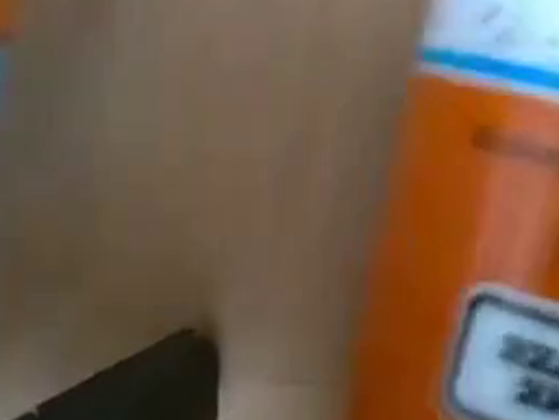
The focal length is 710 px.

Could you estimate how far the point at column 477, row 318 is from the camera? Approximately 6.8 cm.
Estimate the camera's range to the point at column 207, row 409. 10.1 cm from the camera.
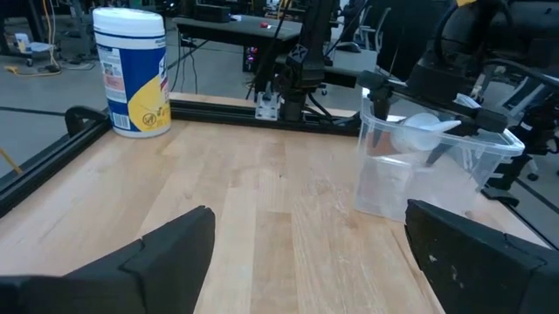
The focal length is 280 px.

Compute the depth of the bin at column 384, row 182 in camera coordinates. Approximately 39.3 cm.
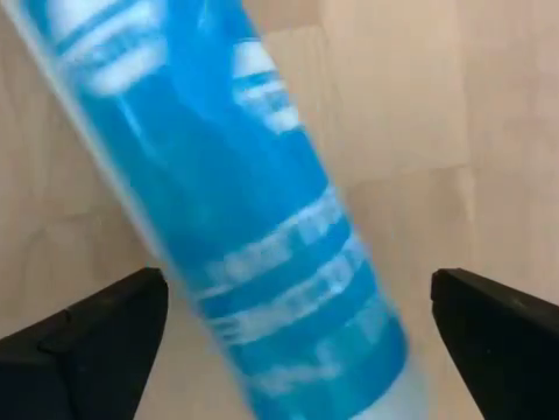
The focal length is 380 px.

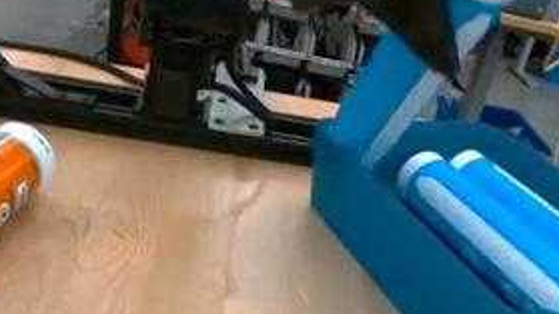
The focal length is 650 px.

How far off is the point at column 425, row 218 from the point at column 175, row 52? Around 24.6 cm.
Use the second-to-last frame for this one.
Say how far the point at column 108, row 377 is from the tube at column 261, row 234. Close to 4.1 cm.
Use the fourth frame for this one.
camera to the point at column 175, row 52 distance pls 55.5 cm or so.
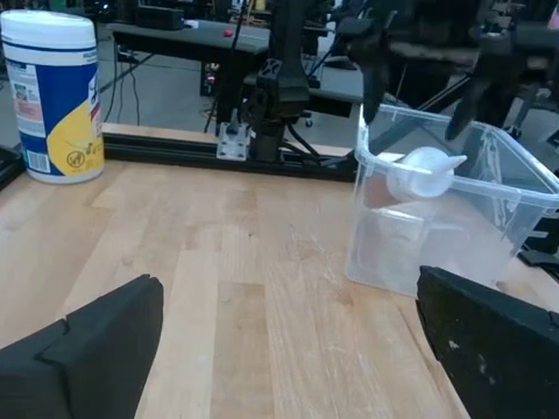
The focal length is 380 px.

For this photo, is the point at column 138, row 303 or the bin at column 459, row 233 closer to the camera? The point at column 138, row 303 is nearer the lens.
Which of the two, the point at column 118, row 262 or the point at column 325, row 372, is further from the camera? The point at column 118, row 262 is the more distant one.
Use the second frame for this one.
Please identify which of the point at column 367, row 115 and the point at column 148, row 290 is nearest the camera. Closer: the point at column 148, row 290
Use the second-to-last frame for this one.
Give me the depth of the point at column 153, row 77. Looks like 56.5 cm.
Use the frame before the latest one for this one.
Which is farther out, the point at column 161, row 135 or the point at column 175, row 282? My answer is the point at column 161, row 135.
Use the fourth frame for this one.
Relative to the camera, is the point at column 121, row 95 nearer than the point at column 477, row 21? nope
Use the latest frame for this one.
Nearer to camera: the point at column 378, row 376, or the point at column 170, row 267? The point at column 378, row 376.
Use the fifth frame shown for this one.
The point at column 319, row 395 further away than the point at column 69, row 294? nope
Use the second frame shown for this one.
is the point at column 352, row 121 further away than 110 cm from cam nope
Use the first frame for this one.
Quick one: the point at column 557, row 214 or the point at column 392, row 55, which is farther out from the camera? The point at column 392, row 55 is further away.
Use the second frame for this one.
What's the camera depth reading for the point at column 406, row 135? Roughly 34.4 cm.
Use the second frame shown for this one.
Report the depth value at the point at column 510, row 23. 28.7 cm or so.
